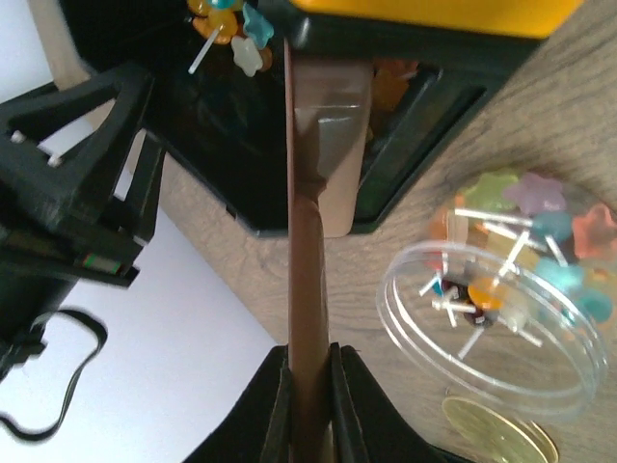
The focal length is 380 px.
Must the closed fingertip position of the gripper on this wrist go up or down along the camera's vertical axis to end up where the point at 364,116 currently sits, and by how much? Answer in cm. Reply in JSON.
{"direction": "up", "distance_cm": 6.6}

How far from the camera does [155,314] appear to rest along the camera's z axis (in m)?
0.630

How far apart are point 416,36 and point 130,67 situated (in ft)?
0.502

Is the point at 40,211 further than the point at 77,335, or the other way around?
the point at 77,335

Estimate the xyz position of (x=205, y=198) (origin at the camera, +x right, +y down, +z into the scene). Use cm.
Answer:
(-11.8, -3.9, 44.2)

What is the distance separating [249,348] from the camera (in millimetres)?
680

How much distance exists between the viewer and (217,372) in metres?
0.650

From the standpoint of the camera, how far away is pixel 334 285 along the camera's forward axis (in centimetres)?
34.5

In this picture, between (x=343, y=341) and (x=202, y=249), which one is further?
(x=202, y=249)

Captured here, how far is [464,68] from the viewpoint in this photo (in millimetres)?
98

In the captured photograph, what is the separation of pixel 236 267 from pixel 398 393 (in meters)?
0.267

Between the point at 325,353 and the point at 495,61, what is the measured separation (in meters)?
0.085

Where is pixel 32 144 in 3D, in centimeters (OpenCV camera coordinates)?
(-11.9, -3.8, 16.2)

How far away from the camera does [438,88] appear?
10.8cm

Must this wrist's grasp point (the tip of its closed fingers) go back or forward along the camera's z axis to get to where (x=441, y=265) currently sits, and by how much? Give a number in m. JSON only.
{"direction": "forward", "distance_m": 0.078}

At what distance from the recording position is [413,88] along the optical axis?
11.3 cm

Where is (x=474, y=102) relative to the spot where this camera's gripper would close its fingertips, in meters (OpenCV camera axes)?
(0.050, -0.074, 0.020)

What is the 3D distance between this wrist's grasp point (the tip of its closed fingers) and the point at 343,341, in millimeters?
340

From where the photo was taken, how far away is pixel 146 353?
612mm

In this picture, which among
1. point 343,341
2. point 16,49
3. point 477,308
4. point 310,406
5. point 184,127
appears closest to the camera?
point 310,406

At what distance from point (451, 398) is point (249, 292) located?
0.341 m

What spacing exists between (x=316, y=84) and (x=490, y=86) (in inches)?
2.03

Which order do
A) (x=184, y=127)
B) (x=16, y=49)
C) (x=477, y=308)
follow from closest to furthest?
(x=477, y=308)
(x=184, y=127)
(x=16, y=49)

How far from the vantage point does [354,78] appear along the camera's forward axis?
0.316ft

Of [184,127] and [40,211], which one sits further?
[184,127]

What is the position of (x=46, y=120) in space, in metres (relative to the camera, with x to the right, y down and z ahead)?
(-0.120, -0.051, 0.172)

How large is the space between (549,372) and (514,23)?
0.209 meters
